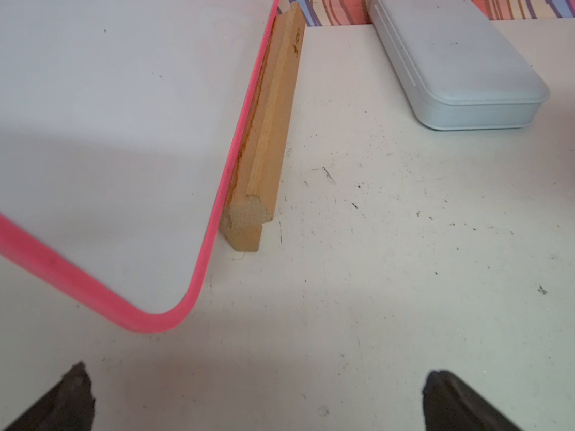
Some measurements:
Prompt: Before I pick it up, is the wooden stand seen at column 250, row 205 wider than 4 centimeters?
Response: No.

Prompt: How far off is the wooden stand seen at column 250, row 205 from whoever took this picture?
Response: 16.0 centimeters.

